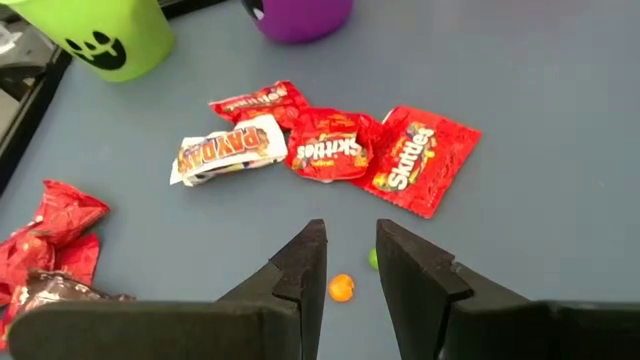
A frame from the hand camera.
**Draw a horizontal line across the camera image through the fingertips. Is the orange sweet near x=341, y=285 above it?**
No.

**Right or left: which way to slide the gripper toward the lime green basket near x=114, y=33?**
Left.

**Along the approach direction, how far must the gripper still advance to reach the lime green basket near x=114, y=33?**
Roughly 291 millimetres.

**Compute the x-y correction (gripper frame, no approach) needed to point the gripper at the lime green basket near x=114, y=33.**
Left by 240 millimetres / up by 90 millimetres.

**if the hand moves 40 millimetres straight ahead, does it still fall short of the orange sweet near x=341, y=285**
Yes.

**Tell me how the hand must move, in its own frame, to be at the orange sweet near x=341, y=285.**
Right by 1 millimetre / down by 73 millimetres / forward by 72 millimetres.

